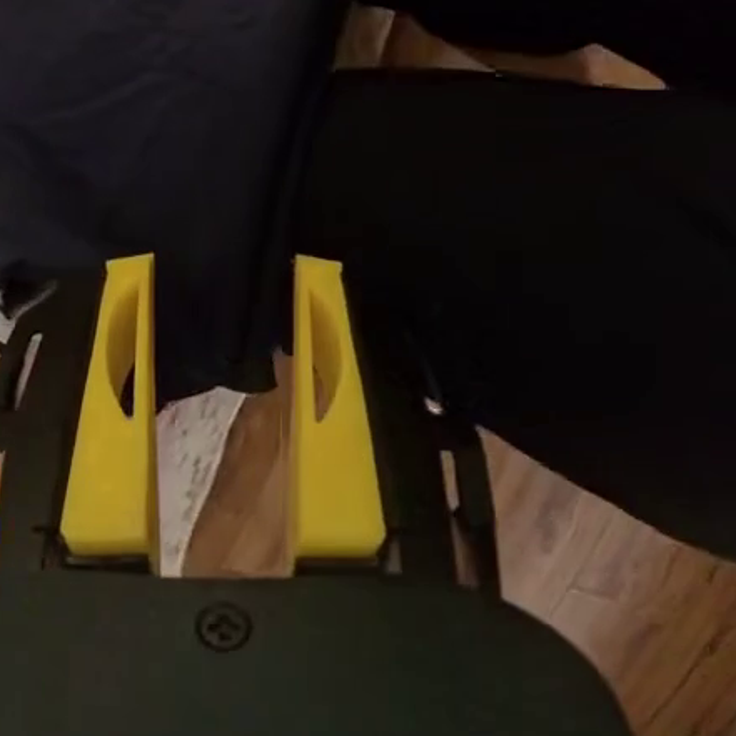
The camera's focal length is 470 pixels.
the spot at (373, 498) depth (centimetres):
7.7
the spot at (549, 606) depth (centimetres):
82.4
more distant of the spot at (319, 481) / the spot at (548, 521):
spot at (548, 521)
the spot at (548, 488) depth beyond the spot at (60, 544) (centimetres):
74.8
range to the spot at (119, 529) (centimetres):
6.2
